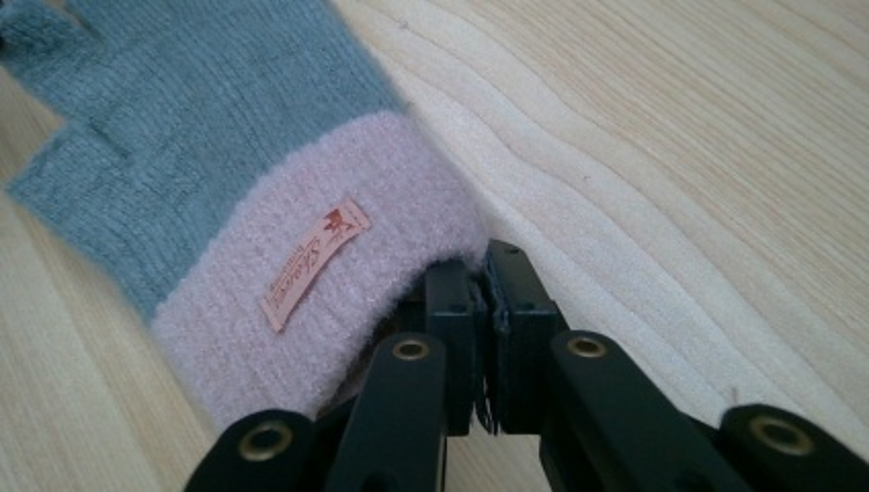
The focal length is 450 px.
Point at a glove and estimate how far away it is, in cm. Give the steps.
Location: (236, 130)
Edges: (97, 263), (352, 37)
Size in the image = √((352 - 97)² + (263 - 37)²) = 341 px
True size ≈ 10.7 cm
Depth = focal length × true size / size in the image = 450 × 10.7 / 341 = 14.1 cm
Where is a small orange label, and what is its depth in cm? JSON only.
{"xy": [345, 222], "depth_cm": 11.8}
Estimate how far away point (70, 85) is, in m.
0.149
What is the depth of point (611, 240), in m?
0.139
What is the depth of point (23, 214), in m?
0.150
